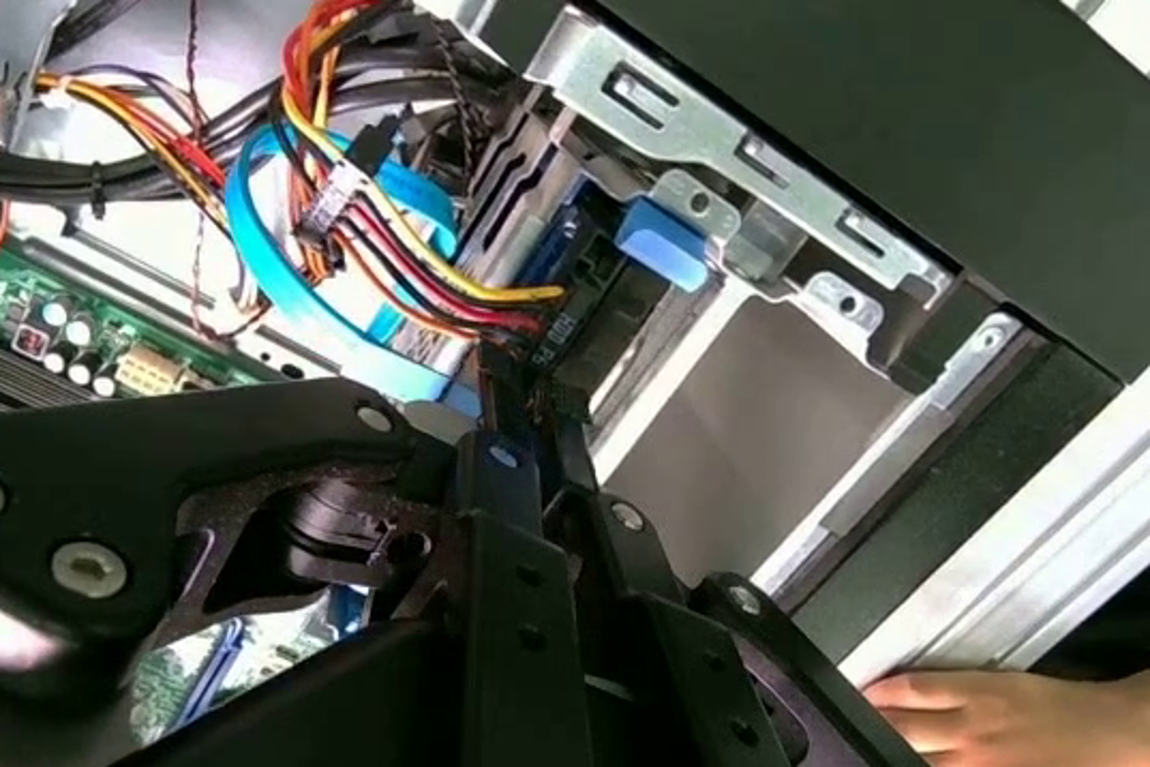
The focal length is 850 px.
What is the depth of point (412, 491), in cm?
11.4
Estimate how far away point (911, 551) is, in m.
0.169
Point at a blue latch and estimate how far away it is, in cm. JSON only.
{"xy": [662, 241], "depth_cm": 14.9}
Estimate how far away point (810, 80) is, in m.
0.127
